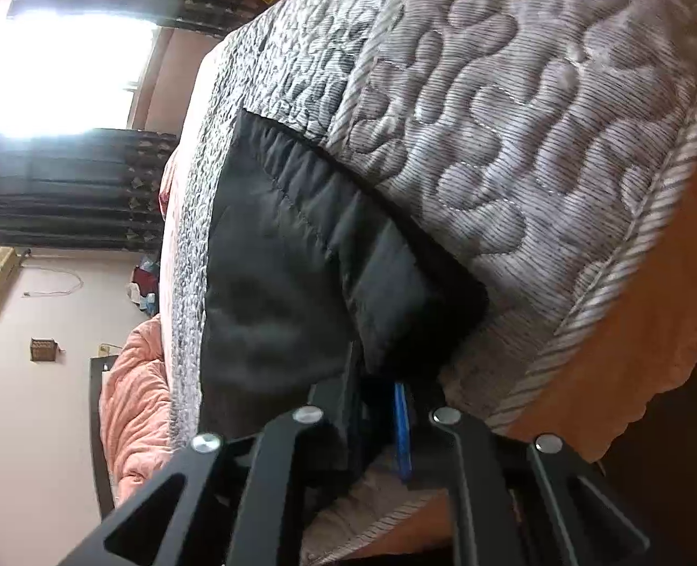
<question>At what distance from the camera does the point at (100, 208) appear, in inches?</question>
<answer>103 inches</answer>
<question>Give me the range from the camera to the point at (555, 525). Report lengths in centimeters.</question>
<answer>4 centimeters</answer>
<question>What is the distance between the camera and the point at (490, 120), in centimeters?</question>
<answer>10 centimeters</answer>
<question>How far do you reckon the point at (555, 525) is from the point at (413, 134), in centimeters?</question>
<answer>14 centimeters</answer>
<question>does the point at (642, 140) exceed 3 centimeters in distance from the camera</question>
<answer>yes</answer>
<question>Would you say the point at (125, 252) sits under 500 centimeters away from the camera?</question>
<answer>yes</answer>
